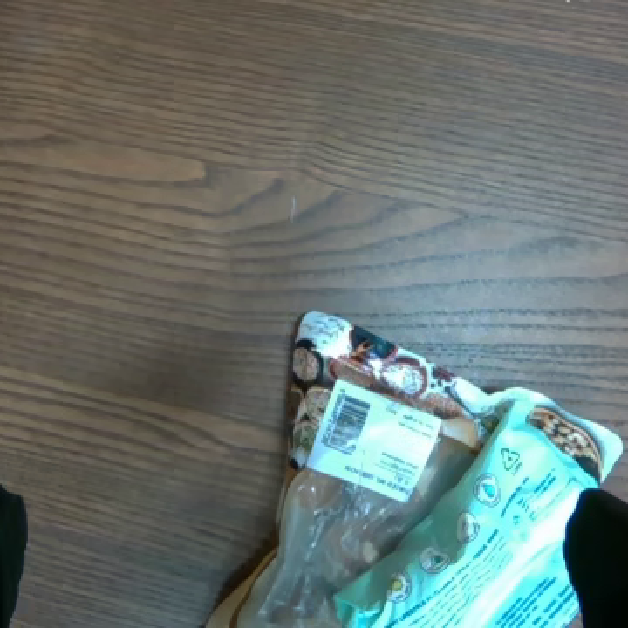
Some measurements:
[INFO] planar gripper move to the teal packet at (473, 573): 73 millimetres right; 116 millimetres down
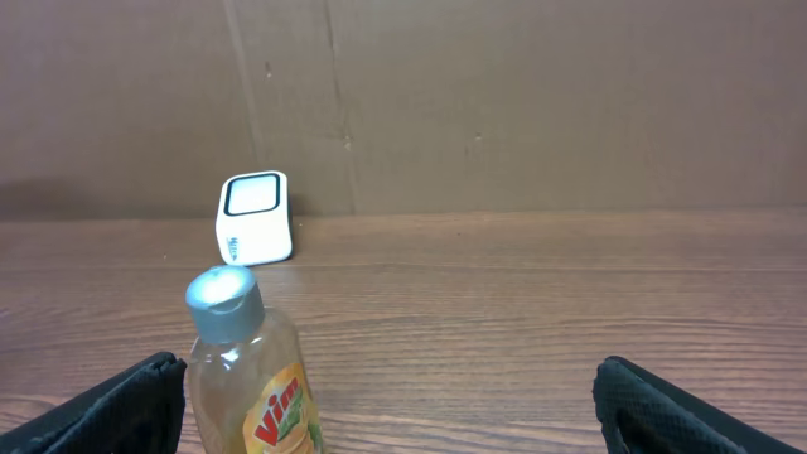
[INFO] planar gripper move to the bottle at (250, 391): 70 millimetres left; 79 millimetres down
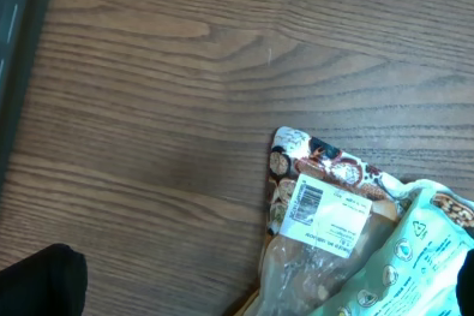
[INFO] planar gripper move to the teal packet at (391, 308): 72 millimetres right; 116 millimetres down
